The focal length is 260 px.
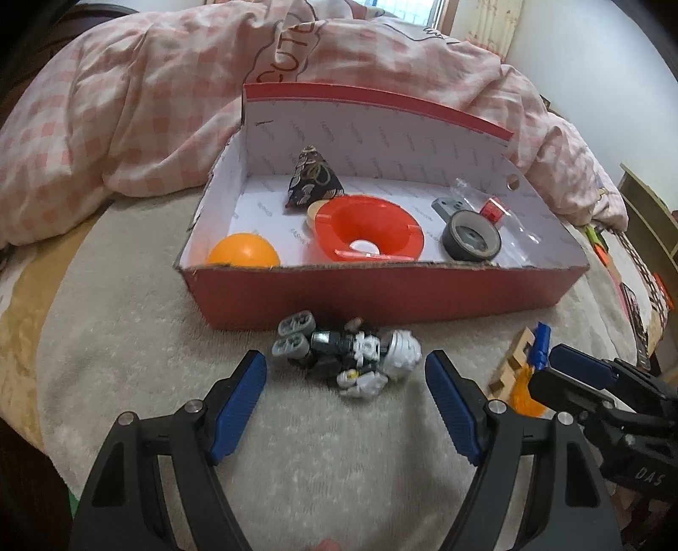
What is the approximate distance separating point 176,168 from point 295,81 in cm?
13.7

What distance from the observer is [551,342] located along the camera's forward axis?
0.508ft

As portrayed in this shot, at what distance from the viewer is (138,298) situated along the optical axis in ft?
0.409

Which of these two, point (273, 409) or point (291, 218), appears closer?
point (273, 409)

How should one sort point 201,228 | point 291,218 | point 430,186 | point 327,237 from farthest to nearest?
point 430,186 > point 291,218 > point 327,237 > point 201,228

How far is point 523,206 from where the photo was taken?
21.7 cm

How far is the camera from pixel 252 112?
6.74 inches

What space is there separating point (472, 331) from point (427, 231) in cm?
9.0

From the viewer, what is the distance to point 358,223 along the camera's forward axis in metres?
0.174

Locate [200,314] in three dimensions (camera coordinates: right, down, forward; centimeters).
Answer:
(-8.1, 1.7, 12.9)

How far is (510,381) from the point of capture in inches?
4.69

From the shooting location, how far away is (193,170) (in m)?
0.186

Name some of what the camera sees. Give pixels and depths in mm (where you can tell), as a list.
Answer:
- pale fleece blanket (127, 339): 107 mm
- orange ball (244, 254): 113 mm
- heaped pink checked quilt (148, 106)
- dark patterned pouch (314, 180): 180 mm
- orange-red dish (369, 233): 177 mm

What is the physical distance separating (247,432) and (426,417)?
0.086 m

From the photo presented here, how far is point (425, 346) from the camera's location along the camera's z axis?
0.460 feet

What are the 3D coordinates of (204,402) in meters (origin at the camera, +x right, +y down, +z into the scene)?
(-0.048, 0.040, 0.072)

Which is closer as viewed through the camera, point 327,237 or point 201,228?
point 201,228

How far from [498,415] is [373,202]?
14.6 cm
